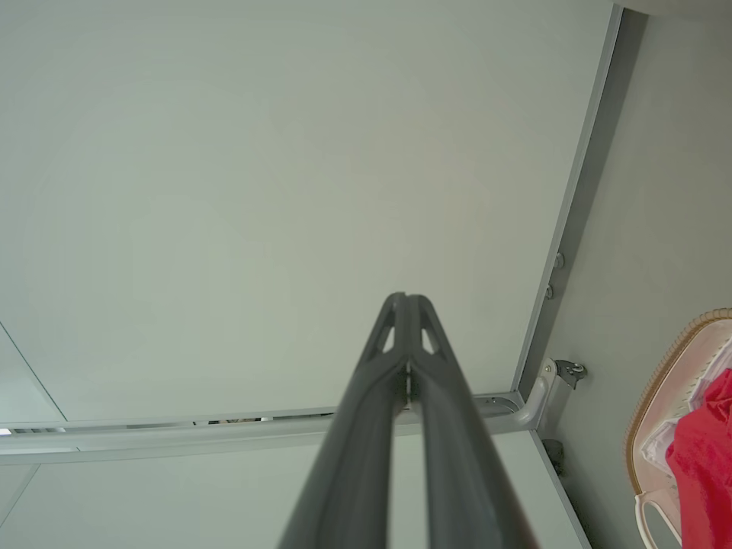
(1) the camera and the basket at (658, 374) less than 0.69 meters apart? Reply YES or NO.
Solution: YES
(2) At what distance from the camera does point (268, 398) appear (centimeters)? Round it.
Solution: ~96 centimeters
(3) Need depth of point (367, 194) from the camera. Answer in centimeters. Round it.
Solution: ~70 centimeters
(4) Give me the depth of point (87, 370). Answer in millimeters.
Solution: ~882 millimeters
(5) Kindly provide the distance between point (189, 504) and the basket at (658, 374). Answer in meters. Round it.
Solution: ~0.85 meters
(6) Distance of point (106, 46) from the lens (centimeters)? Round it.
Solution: ~57 centimeters
